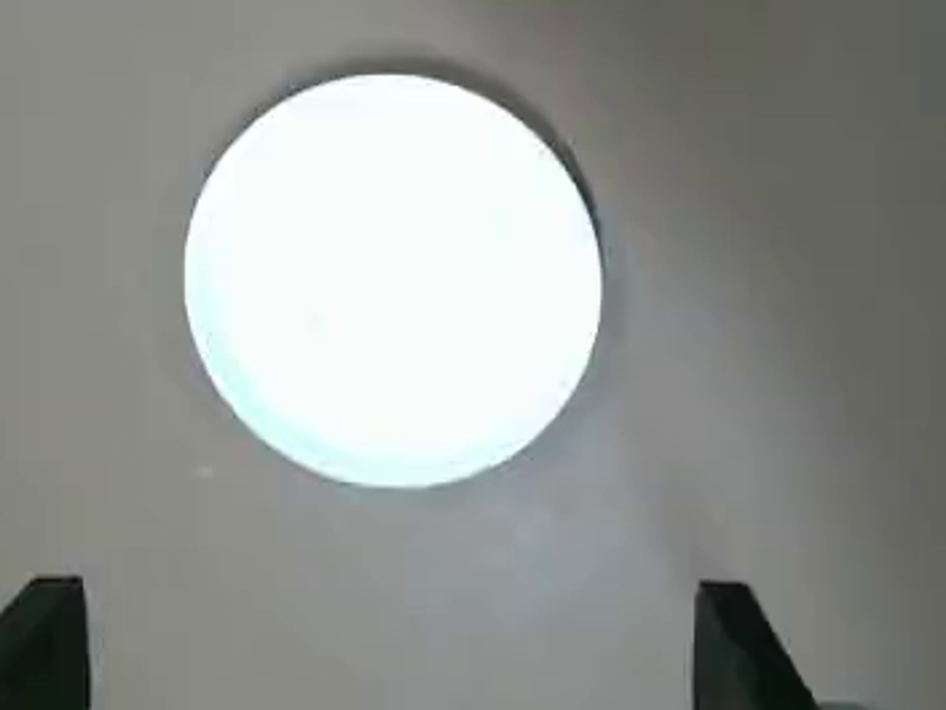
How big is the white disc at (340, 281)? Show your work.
Real size: about 18.7 cm
Opposite edges: (186, 281), (601, 281)
Size in pixels = 601 - 186 = 415 px
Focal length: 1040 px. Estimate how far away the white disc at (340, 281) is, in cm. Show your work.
Distance from the camera = focal length * real size / size in pixels = 1040 * 18.7 / 415 = 46.9 cm
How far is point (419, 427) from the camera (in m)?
0.482
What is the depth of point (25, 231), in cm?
48.9
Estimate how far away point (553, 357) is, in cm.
46.6
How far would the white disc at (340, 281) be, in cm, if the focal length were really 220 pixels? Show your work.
Distance from the camera = focal length * real size / size in pixels = 220 * 18.7 / 415 = 9.9 cm
